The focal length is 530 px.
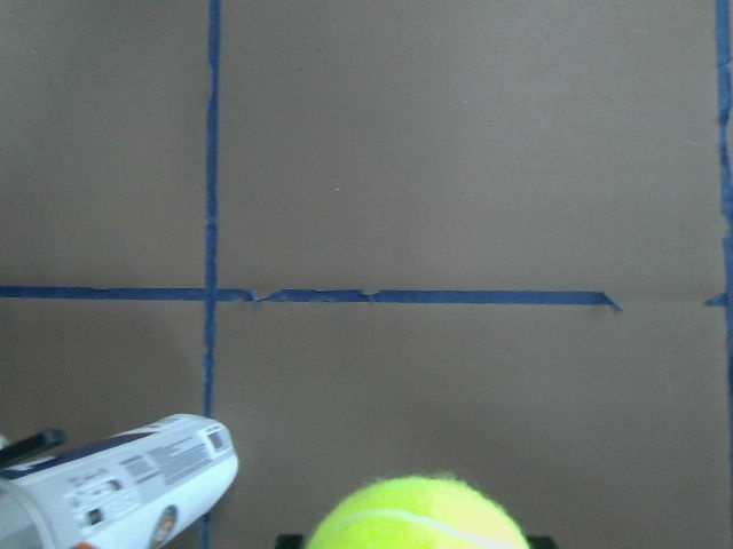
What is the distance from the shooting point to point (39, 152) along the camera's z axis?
0.433m

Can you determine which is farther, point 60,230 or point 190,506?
point 60,230

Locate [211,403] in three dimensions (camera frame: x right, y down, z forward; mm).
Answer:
(-119, 100, 403)

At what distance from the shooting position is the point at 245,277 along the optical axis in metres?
0.408

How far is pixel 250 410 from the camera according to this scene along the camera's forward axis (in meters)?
0.400

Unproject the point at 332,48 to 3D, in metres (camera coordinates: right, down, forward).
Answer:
(-0.027, -0.176, 0.414)

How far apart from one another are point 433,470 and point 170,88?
0.360 m

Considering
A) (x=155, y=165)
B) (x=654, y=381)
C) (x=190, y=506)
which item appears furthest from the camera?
(x=155, y=165)

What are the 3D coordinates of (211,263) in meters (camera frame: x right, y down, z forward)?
(-0.121, -0.007, 0.411)

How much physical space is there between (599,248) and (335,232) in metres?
0.194

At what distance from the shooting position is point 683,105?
0.383m

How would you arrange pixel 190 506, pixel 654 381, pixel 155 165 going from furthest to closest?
pixel 155 165 → pixel 654 381 → pixel 190 506

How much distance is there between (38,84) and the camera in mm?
437

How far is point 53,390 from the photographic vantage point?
0.417m

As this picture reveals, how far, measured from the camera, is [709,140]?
37.9 cm

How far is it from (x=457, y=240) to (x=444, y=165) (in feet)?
0.191

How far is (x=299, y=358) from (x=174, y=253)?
129 mm

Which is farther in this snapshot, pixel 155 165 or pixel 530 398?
pixel 155 165

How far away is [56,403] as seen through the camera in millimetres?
416

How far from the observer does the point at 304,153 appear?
1.347 ft

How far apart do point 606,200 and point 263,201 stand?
25.5cm

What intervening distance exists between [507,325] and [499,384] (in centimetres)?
4.3
